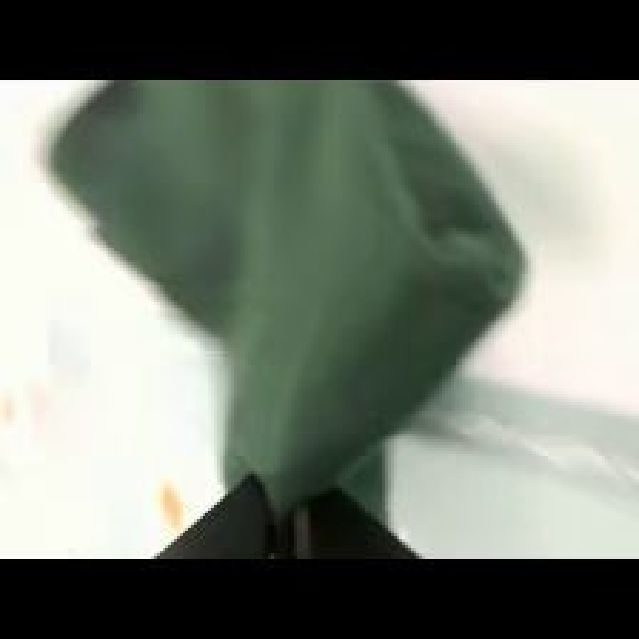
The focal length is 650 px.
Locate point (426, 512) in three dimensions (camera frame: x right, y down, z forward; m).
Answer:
(0.060, 0.064, 0.265)

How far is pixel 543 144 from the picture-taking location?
0.214 m

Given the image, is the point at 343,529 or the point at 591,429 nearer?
the point at 343,529

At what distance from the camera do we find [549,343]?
228 millimetres

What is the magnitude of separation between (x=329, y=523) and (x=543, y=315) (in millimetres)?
124

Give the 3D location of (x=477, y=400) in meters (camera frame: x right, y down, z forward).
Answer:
(0.072, 0.017, 0.235)

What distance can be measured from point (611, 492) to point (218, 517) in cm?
14.5

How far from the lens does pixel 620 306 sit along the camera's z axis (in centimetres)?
20.8

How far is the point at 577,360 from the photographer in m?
0.222

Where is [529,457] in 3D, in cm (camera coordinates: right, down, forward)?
(9.3, 3.8, 24.2)

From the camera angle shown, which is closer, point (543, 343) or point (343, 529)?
point (343, 529)

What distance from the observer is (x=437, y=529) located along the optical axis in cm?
27.2

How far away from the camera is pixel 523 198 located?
224 mm

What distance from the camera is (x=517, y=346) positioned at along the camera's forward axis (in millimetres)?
227

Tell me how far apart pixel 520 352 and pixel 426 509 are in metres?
0.078

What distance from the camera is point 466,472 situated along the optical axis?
0.812ft

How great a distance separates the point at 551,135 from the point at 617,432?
0.326ft

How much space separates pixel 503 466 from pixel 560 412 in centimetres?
2.9

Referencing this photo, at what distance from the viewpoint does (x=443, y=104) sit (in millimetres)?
240

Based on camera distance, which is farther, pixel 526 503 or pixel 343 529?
pixel 526 503

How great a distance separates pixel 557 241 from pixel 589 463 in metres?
0.077
